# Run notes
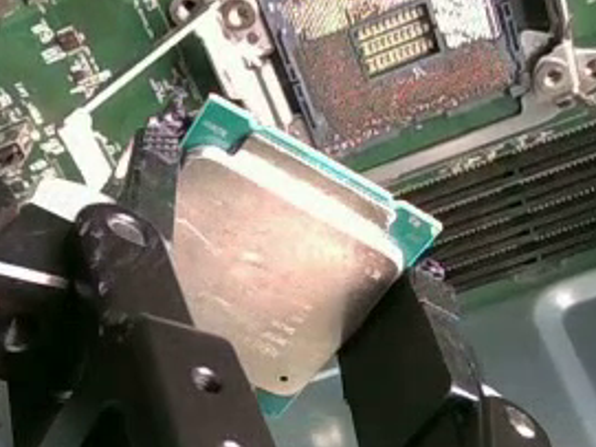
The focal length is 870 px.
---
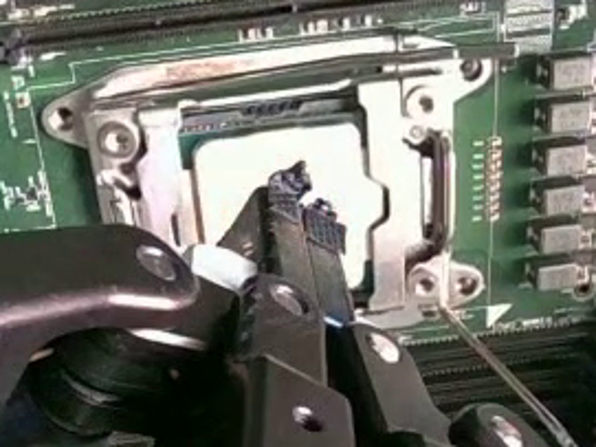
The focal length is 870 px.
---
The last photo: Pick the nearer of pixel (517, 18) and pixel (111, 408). pixel (111, 408)
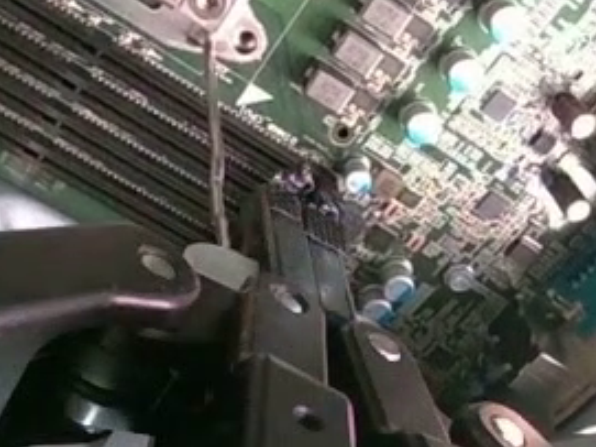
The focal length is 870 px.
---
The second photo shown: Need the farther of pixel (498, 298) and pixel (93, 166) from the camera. pixel (498, 298)
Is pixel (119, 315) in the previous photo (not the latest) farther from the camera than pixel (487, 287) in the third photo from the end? no
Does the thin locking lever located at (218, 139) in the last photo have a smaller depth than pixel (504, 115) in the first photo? yes
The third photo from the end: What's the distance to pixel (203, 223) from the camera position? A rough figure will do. 14cm
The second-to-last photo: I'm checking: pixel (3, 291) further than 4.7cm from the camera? yes
